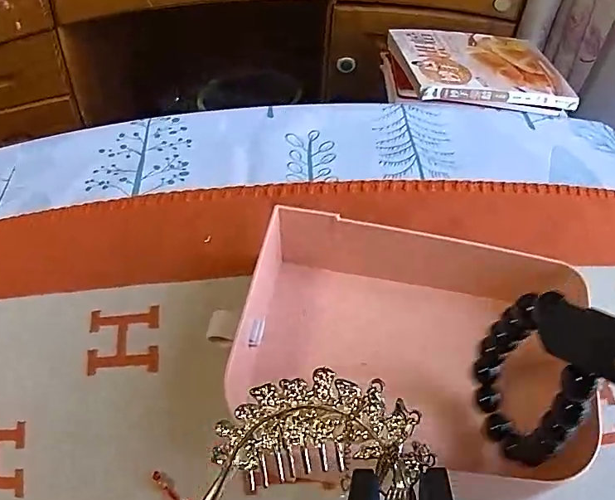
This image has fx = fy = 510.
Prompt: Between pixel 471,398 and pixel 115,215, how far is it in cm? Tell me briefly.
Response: The segment joining pixel 115,215 and pixel 471,398 has a length of 26.4 centimetres.

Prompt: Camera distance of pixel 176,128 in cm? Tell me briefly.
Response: From the lens, pixel 176,128 is about 40.9 centimetres away.

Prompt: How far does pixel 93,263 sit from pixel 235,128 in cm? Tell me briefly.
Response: Between pixel 235,128 and pixel 93,263, the distance is 15.8 centimetres.

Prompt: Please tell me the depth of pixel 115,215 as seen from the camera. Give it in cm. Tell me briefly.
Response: The camera is separated from pixel 115,215 by 34.5 centimetres.

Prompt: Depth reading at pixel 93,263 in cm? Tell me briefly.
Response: Looking through the camera, pixel 93,263 is about 31.9 centimetres away.

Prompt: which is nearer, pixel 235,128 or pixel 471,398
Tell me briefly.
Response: Of pixel 235,128 and pixel 471,398, the shallower in depth is pixel 471,398.

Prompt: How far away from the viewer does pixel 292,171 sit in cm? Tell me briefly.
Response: Looking through the camera, pixel 292,171 is about 37.2 centimetres away.

